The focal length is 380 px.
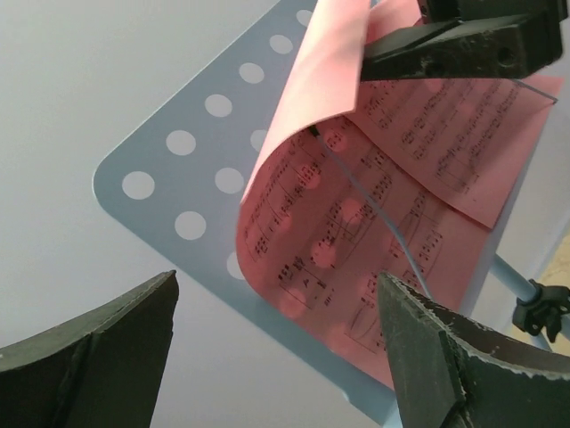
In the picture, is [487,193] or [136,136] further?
[487,193]

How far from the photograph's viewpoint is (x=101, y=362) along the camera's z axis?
0.089 meters

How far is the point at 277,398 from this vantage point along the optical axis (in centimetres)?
74.3

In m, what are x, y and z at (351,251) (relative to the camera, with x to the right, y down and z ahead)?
(0.050, 0.028, 0.286)

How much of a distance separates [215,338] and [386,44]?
66.0 cm

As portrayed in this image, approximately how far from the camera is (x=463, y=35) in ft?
0.506

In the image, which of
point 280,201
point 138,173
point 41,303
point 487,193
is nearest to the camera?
point 138,173

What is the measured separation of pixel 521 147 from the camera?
1.139ft

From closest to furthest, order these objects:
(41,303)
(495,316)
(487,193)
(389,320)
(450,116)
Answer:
(389,320) < (487,193) < (450,116) < (41,303) < (495,316)

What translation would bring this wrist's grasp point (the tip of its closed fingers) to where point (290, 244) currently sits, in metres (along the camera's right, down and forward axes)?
(0.007, -0.004, 0.125)

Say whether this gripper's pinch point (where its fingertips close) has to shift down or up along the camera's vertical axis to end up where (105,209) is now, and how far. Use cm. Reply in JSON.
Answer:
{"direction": "up", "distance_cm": 2.9}

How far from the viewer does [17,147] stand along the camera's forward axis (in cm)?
69.0

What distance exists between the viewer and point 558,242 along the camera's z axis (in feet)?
2.797

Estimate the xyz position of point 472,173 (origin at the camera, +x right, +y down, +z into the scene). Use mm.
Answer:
(166, -36, 332)

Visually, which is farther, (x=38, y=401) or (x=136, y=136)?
(x=136, y=136)

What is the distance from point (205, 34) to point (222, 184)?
619 mm

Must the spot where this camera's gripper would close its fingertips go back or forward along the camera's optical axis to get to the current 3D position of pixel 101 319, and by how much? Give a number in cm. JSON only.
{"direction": "back", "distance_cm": 5.2}

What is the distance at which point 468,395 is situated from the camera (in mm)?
72

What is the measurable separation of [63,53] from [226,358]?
2.128 feet

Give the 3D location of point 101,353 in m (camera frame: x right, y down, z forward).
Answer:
(-0.043, 0.032, 0.089)

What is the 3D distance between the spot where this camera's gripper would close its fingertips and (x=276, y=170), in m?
0.141

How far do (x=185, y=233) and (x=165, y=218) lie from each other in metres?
0.016

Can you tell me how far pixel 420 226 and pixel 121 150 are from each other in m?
0.230

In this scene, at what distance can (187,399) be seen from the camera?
2.366 feet

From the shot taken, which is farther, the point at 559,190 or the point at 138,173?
the point at 559,190

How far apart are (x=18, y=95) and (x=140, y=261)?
36.8cm

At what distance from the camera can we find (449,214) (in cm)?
31.4
